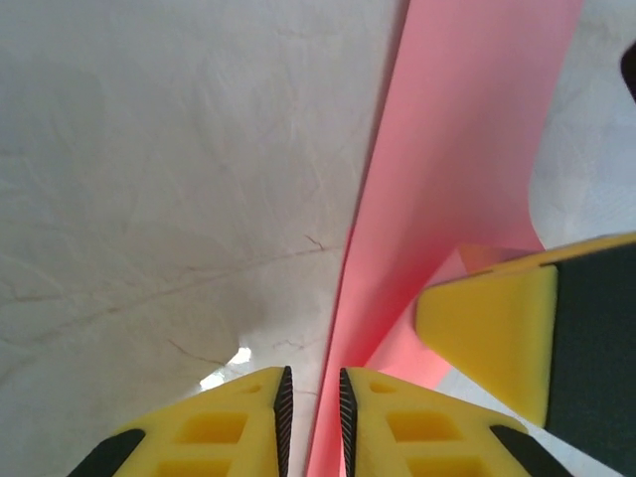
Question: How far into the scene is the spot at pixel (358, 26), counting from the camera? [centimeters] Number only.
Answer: 9.8

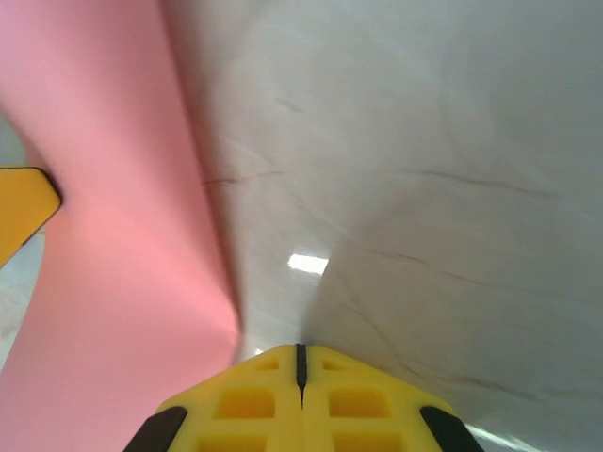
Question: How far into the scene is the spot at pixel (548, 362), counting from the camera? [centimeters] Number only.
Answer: 6.4

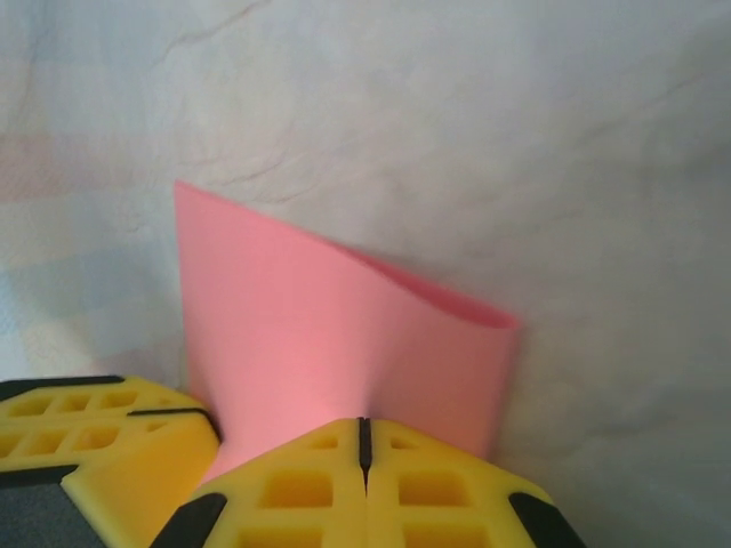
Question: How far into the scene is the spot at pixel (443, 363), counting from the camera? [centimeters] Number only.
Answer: 7.8

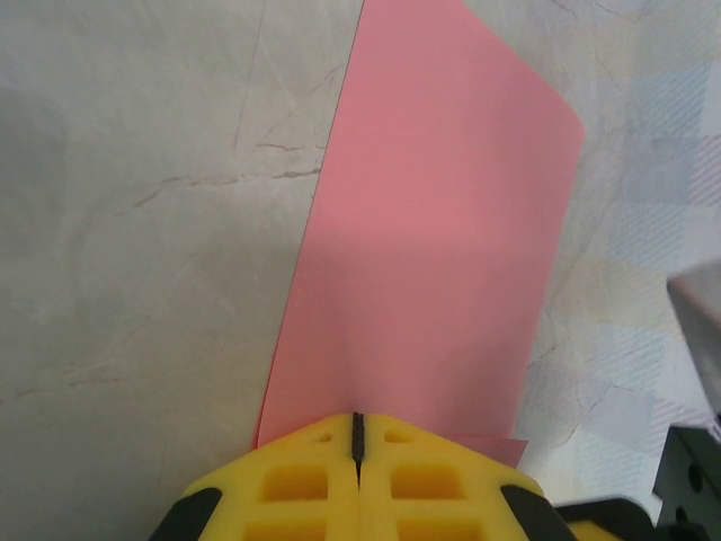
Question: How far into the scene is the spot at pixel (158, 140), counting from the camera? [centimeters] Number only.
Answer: 6.0

